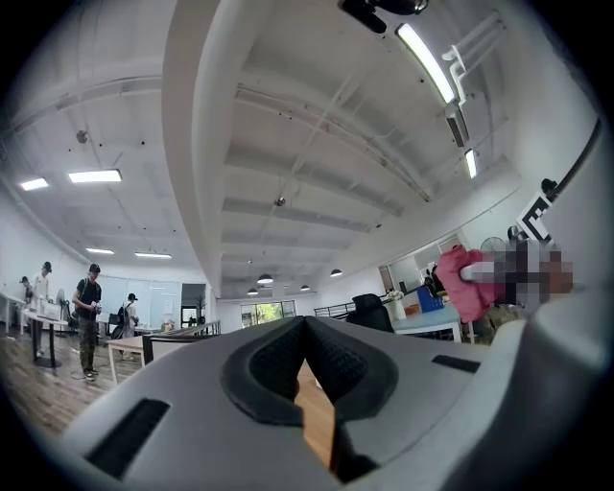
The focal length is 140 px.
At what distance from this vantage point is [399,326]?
1159mm

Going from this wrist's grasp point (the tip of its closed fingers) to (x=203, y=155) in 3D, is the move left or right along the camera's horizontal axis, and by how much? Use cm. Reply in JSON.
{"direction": "left", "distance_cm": 91.8}

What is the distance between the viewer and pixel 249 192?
3.064 metres

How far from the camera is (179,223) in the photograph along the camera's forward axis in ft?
10.055

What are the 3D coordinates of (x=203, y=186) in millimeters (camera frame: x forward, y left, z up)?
(1327, 1070, 651)

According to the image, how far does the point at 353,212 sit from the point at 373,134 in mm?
2675

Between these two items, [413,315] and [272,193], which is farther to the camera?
[272,193]

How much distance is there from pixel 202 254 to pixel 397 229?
5921 mm

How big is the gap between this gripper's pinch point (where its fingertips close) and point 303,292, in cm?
679.4

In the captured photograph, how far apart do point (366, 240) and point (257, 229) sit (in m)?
4.310

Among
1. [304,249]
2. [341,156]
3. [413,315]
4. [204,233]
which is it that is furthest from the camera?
[304,249]

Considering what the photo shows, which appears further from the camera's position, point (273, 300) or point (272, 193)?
point (273, 300)

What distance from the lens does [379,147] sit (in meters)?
2.166

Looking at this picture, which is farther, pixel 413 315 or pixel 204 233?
pixel 204 233

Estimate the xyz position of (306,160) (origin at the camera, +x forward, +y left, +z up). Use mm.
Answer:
(2540, -75, 1652)

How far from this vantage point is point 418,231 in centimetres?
424.4

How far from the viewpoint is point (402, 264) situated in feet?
19.239

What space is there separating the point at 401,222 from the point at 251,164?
5.186 metres

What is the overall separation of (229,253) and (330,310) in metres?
4.735

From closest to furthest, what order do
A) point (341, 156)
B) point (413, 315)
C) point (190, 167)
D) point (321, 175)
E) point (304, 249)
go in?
1. point (190, 167)
2. point (413, 315)
3. point (341, 156)
4. point (321, 175)
5. point (304, 249)

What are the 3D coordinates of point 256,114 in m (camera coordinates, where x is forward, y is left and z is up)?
(1.601, 0.661, 1.902)

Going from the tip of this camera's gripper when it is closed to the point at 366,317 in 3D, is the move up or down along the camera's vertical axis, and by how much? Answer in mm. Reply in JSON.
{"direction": "down", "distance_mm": 600}

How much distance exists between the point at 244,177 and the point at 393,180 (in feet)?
11.879

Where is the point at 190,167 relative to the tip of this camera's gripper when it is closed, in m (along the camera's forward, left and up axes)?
(0.746, 0.861, 0.656)

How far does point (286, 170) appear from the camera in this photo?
2635 millimetres

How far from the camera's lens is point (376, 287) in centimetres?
552.1

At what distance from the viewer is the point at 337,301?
235.94 inches
